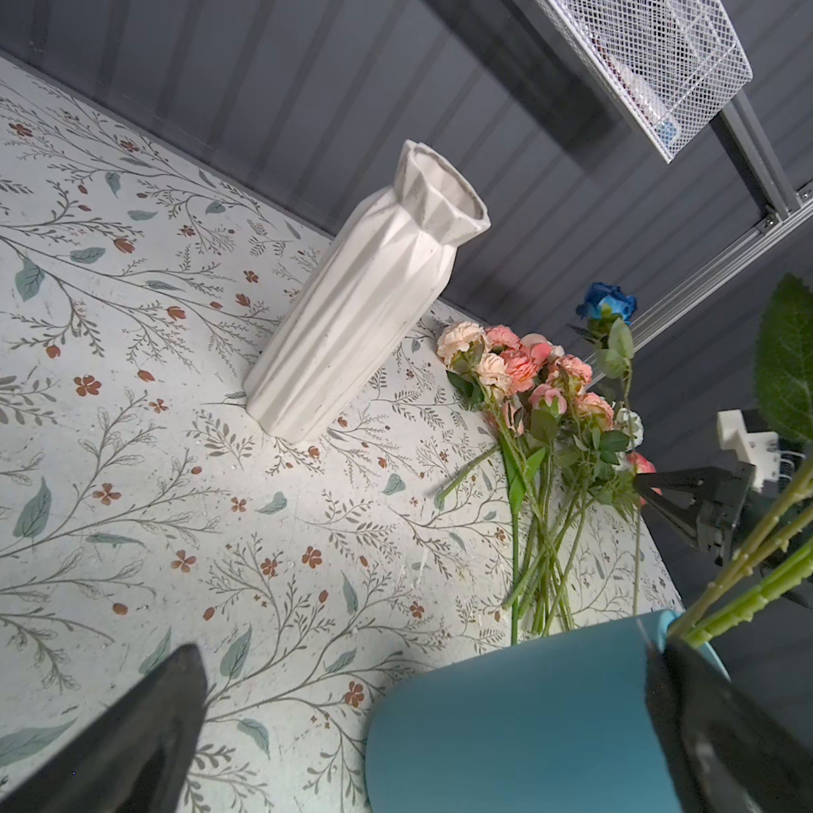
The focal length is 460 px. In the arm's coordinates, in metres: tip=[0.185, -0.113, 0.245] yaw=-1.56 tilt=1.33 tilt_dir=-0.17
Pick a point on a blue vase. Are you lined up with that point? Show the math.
Blue vase: pixel (521, 730)
Spot straight below the gripper: below the image
Error right in the image ≈ 0.135 m
Error up in the image ≈ 0.027 m
Image right, in the arm's axes = (cos(yaw), sin(yaw)) = (cos(-1.56), sin(-1.56)) = (0.011, -1.000)
Image up, in the arm's axes = (-sin(yaw), cos(yaw)) = (1.000, 0.011)
Move = error right × image right + error up × image up = 0.135 × (0.011, -1.000) + 0.027 × (1.000, 0.011) = (0.028, -0.135) m
Goal = tip + move = (0.185, -0.113) + (0.028, -0.135) = (0.213, -0.248) m
Length of the move = √(0.028² + (-0.135)²) = 0.138 m
Lined up (within 0.02 m)? 0.138 ≥ 0.02, so no
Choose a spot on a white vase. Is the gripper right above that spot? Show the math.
White vase: pixel (381, 278)
Spot straight below the gripper: below the image
Error right in the image ≈ 0.007 m
Error up in the image ≈ 0.237 m
Image right, in the arm's axes = (cos(yaw), sin(yaw)) = (cos(-1.56), sin(-1.56)) = (0.011, -1.000)
Image up, in the arm's axes = (-sin(yaw), cos(yaw)) = (1.000, 0.011)
Move = error right × image right + error up × image up = 0.007 × (0.011, -1.000) + 0.237 × (1.000, 0.011) = (0.237, -0.004) m
Goal = tip + move = (0.185, -0.113) + (0.237, -0.004) = (0.422, -0.117) m
Length of the move = √(0.237² + (-0.004)²) = 0.237 m
Lined up (within 0.02 m)? 0.237 ≥ 0.02, so no
